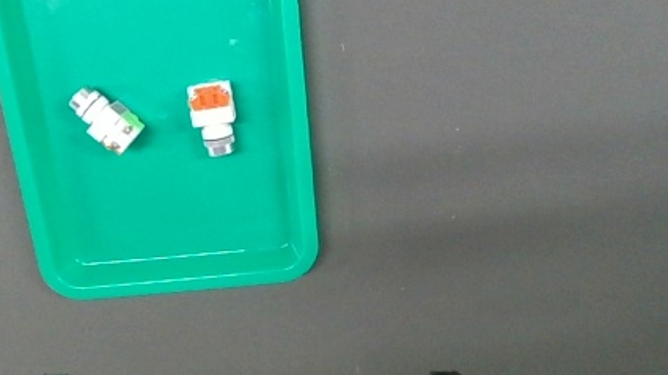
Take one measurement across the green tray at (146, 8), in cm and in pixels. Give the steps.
Actual size ≈ 26.4 cm
Edges: (4, 119), (305, 90)
Size in pixels = √((305 - 4)² + (119 - 90)²) = 302 px
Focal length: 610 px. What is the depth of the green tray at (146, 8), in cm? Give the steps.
Distance from the camera = focal length × actual size / size in pixels = 610 × 26.4 / 302 = 53.3 cm
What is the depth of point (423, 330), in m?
0.63
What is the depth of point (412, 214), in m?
0.59
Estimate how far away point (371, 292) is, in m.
0.62
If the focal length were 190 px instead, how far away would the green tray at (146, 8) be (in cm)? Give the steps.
Distance from the camera = focal length × actual size / size in pixels = 190 × 26.4 / 302 = 16.6 cm
